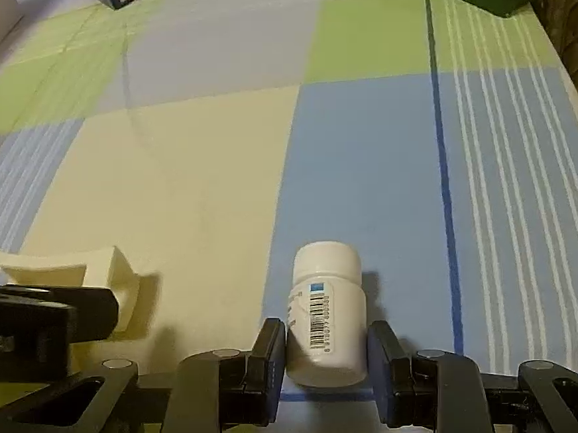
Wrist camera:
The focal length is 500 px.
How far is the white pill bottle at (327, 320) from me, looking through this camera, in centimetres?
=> Looking through the camera, the white pill bottle at (327, 320) is about 13.6cm away.
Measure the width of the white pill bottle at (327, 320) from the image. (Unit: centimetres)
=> The real-world width of the white pill bottle at (327, 320) is close to 2.3cm.
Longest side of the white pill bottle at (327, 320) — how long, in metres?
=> Physically, the white pill bottle at (327, 320) is about 0.044m in length.
